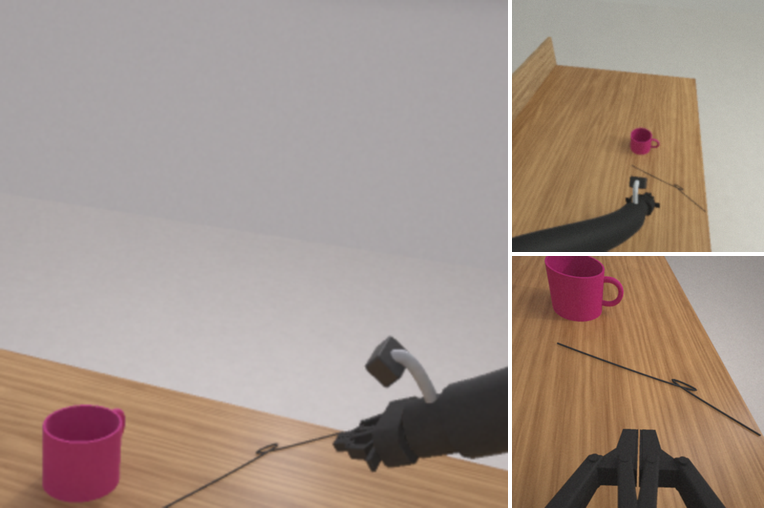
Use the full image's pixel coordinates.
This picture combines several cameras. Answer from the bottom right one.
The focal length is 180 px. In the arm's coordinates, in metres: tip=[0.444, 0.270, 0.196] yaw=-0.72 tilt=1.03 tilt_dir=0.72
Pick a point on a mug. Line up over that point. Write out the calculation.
Mug: at (578, 290)
Going straight down, the gripper lands at: (618, 467)
Gap right in the image ≈ -0.093 m
Gap up in the image ≈ 0.236 m
Image right, in the arm's axes = (cos(yaw), sin(yaw)) = (cos(-0.72), sin(-0.72)) = (0.752, -0.659)
Image up, in the arm's axes = (-sin(yaw), cos(yaw)) = (0.659, 0.752)
Move = gap right * image right + gap up * image up = -0.093 * (0.752, -0.659) + 0.236 * (0.659, 0.752) = (0.086, 0.239) m
New position = tip + move = (0.444, 0.270) + (0.086, 0.239) = (0.530, 0.509) m
Distance to move = sqrt(0.086^2 + 0.239^2) = 0.254 m
Lined up before the move (within 0.02 m)? 0.254 >= 0.02, so no
